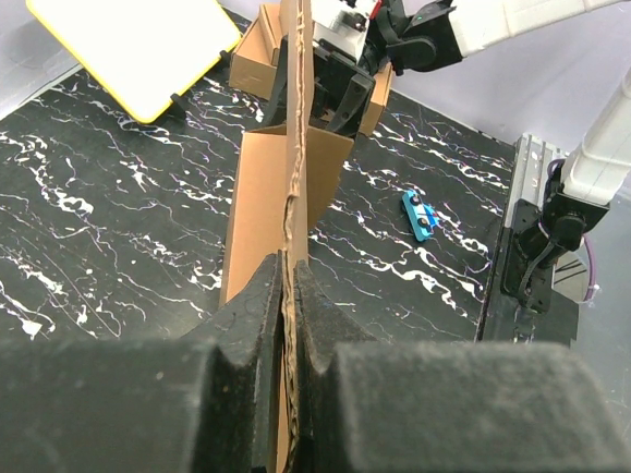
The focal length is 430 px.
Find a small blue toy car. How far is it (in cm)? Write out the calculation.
Location: (422, 216)
Opposite edges: (407, 190), (430, 235)
Size in pixels = √((430 − 407)² + (235 − 190)²) = 51 px
Real size ≈ 7.7 cm
Depth = focal length × real size / size in pixels = 430 × 7.7 / 51 = 64.9 cm
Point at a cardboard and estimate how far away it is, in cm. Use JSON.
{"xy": [269, 12], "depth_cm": 72.3}
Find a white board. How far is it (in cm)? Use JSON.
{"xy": [136, 15], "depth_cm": 63.1}
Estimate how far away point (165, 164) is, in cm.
60.2
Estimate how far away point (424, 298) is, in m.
0.56
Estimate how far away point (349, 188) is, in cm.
65.0
